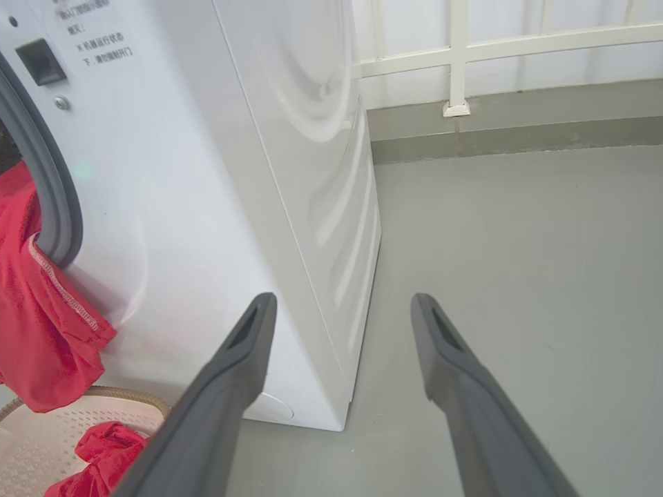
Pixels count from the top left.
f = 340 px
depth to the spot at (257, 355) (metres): 0.079
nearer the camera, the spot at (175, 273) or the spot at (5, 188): spot at (175, 273)
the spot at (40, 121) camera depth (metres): 0.202
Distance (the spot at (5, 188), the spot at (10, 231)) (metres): 0.067
